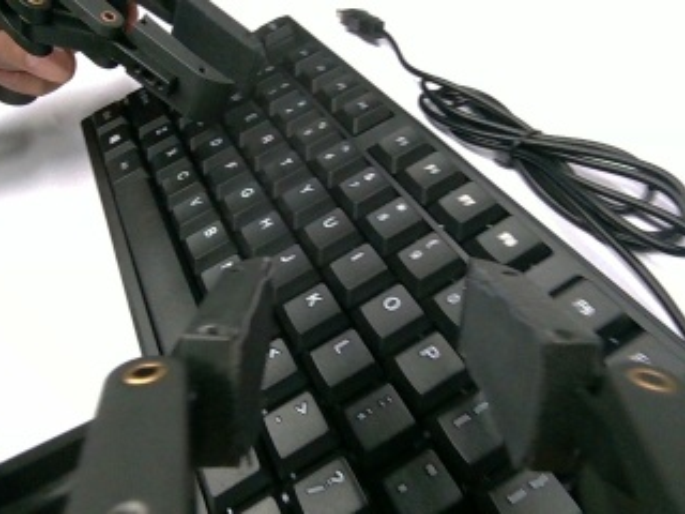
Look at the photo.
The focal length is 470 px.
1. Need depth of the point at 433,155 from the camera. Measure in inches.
6.5 inches.
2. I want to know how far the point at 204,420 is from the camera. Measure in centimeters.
7.0 centimeters.
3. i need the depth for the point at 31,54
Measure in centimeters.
17.9 centimeters.
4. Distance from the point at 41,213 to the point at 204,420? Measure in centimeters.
20.3 centimeters.
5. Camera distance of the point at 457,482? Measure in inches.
4.3 inches.
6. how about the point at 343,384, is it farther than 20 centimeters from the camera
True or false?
False.
